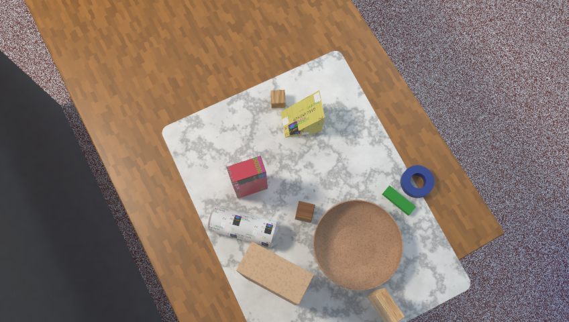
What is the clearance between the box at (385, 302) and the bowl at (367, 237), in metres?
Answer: 0.006
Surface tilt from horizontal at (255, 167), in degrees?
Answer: 0
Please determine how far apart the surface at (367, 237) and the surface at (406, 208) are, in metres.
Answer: 0.099
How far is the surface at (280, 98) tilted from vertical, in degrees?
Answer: 90
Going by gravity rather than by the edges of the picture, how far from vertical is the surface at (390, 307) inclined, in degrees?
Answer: 90
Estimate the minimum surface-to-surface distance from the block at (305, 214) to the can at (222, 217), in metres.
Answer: 0.035
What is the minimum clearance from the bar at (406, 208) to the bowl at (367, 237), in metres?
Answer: 0.039
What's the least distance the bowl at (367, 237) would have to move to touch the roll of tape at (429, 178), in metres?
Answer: 0.070
